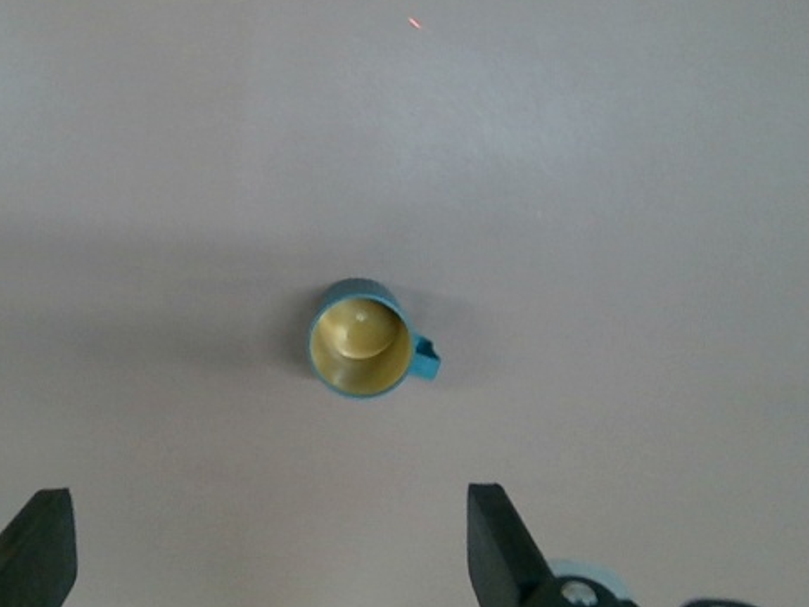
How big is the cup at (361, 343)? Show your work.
True size ~ 9.5 cm
Edge pixels: (324, 296), (395, 386)
Size in the image = sqrt((395 - 324)**2 + (386 - 296)**2) = 115 px
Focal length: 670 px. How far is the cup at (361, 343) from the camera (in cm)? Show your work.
Depth = focal length * true size / size in the image = 670 * 9.5 / 115 = 55.3 cm
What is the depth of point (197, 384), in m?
0.613
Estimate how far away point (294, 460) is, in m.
0.617
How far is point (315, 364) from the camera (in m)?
0.555
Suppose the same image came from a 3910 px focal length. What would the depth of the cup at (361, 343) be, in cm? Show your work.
Depth = focal length * true size / size in the image = 3910 * 9.5 / 115 = 323.0 cm
